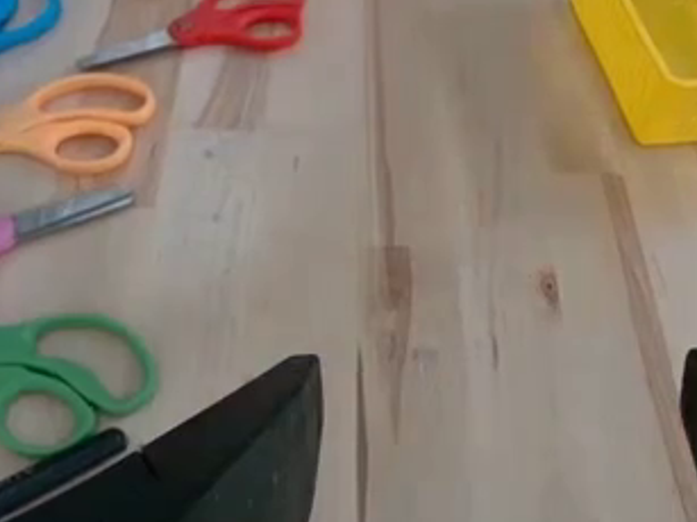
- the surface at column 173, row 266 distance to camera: 31.9 centimetres
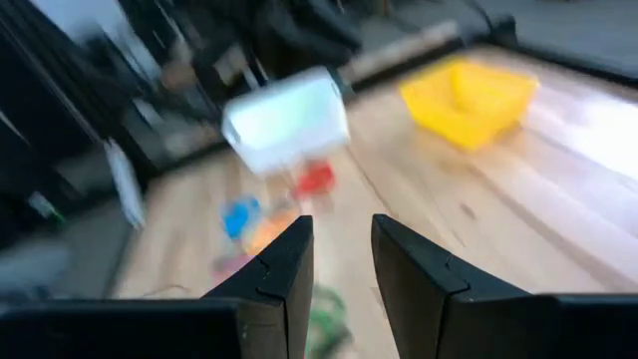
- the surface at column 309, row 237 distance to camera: 8.9 centimetres
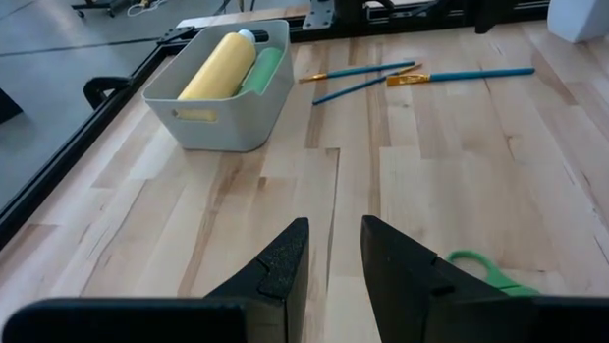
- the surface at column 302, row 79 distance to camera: 48.3 centimetres
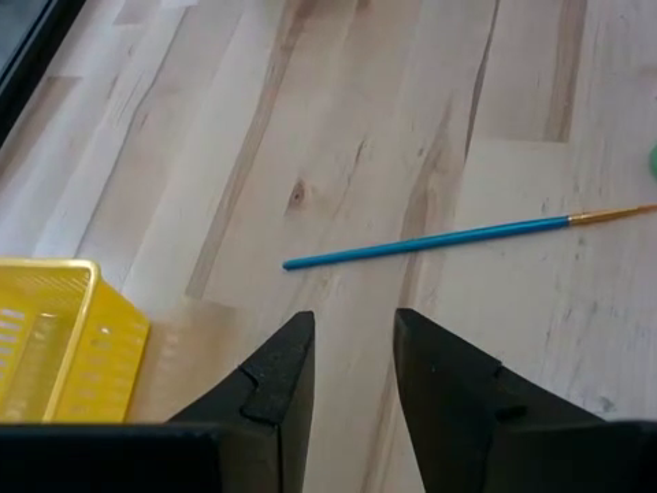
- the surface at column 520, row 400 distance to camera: 6.3 centimetres
